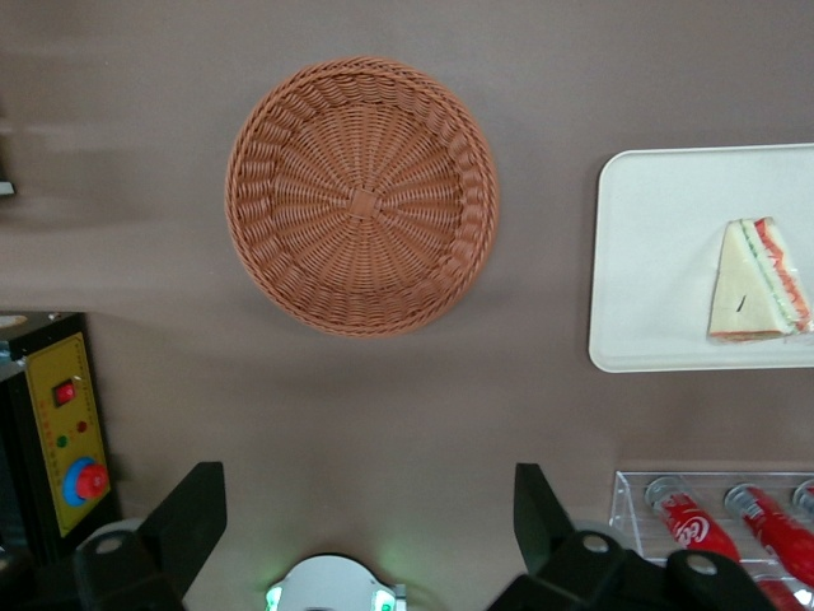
### Tell me how wide the reddish-brown wicker basket seen at (363, 183) is. Answer in a sentence.
The width across the reddish-brown wicker basket seen at (363, 183) works out to 0.287 m.

